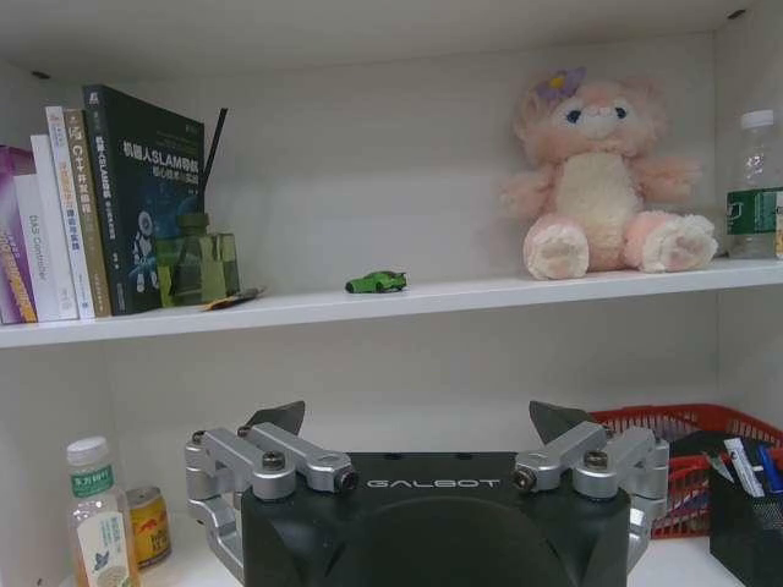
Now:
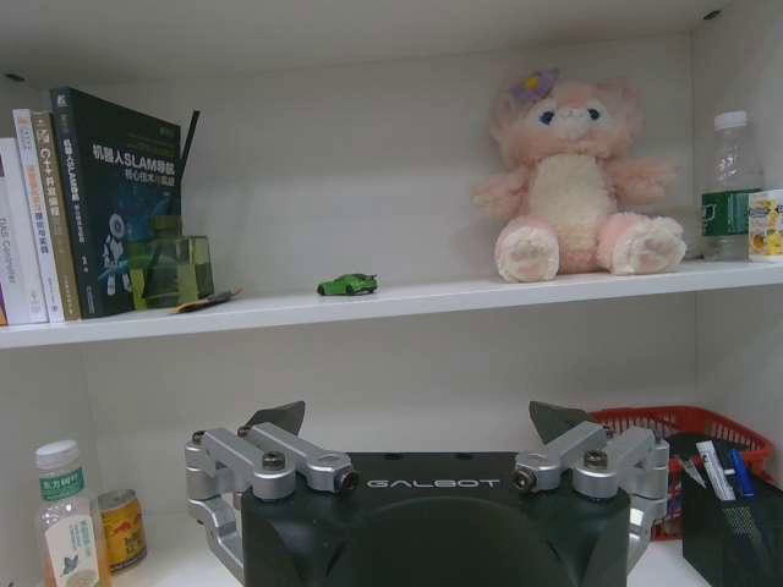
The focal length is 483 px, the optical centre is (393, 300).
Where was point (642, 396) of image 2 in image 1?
[663, 394]
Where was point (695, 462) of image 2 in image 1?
[724, 459]
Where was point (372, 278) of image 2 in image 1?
[401, 275]
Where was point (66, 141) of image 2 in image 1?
[98, 138]
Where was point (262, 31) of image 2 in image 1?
[292, 29]
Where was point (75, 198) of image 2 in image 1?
[106, 195]
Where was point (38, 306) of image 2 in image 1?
[69, 303]
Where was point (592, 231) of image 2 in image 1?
[620, 229]
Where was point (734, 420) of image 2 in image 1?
[757, 417]
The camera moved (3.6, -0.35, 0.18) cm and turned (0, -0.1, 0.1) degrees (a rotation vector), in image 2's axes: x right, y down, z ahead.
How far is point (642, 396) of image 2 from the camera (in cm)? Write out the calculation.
In image 1: (663, 394)
Lens distortion: small
Corrected for the turn = (663, 394) rotated by (0, 0.1, -0.1) degrees = (664, 394)
Disparity in x = 664 - 642 = 22 px
Pixels from centre = 664 - 393 = 271 px
Depth = (focal length * move right - pixels from centre * move ahead) / disparity = (483 * 3.6 - 271 * 0.18) / 22 = (1738.8 - 48.78) / 22 = 1690.02 / 22 = 76.8 cm
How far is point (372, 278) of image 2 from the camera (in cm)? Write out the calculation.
In image 1: (401, 275)
Lens distortion: small
Corrected for the turn = (401, 275) rotated by (0, 0.1, -0.1) degrees = (402, 275)
Disparity in x = 402 - 372 = 30 px
Pixels from centre = 402 - 393 = 9 px
Depth = (focal length * move right - pixels from centre * move ahead) / disparity = (483 * 3.6 - 9 * 0.18) / 30 = (1738.8 - 1.62) / 30 = 1737.18 / 30 = 57.9 cm
